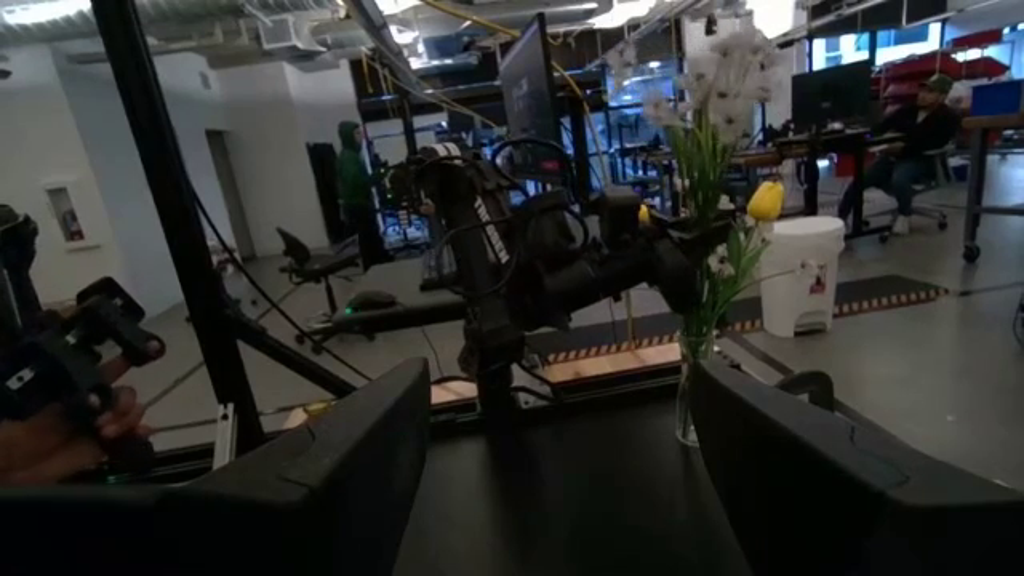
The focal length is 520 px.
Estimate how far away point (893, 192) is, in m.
4.559
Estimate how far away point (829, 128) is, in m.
4.299
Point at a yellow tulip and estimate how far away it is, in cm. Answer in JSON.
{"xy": [765, 202], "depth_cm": 59.6}
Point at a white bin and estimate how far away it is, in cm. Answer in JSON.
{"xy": [797, 295], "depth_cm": 281.5}
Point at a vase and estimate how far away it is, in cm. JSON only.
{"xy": [695, 346], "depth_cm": 63.7}
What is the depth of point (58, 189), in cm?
464.7
